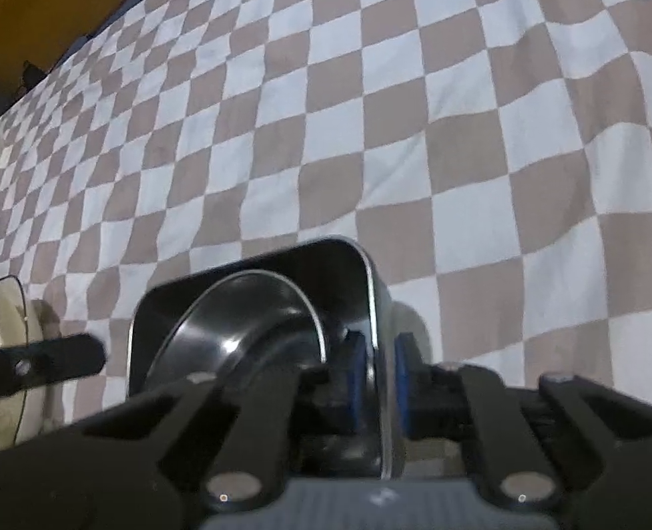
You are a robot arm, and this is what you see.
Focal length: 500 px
Tell me the distance from the viewpoint to pixel (352, 23). Report lengths in centimeters.
=> 28.1 centimeters
Tell me the distance from the viewpoint to pixel (456, 297). Report lengths in centimeters.
=> 19.1 centimeters
Tell me the distance from the viewpoint to pixel (289, 237). Report lengths in centimeters.
=> 24.6 centimeters
Tell me the distance from the viewpoint to pixel (460, 29). Report lengths in centimeters.
=> 23.4 centimeters
